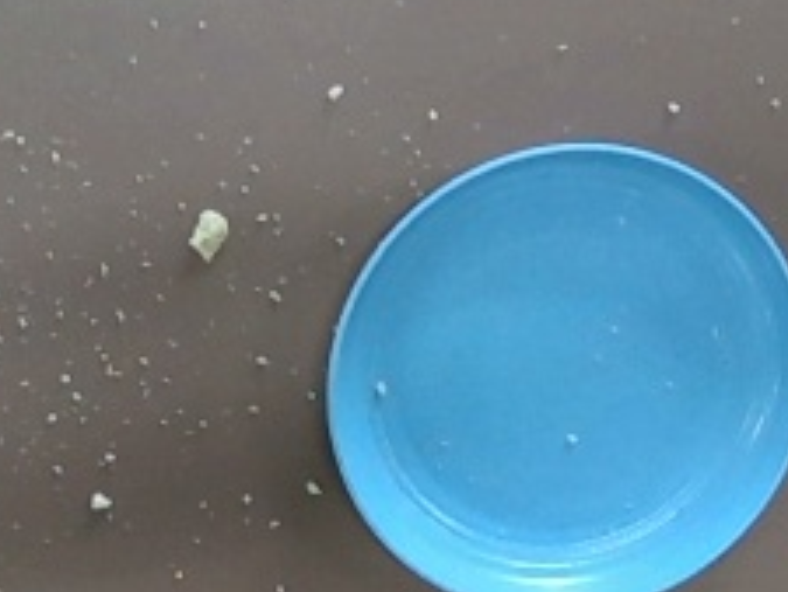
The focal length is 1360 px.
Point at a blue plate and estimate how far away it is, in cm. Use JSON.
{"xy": [569, 390], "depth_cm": 56.6}
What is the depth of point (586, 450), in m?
0.572
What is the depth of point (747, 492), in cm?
56.6
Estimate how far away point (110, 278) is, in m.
0.546
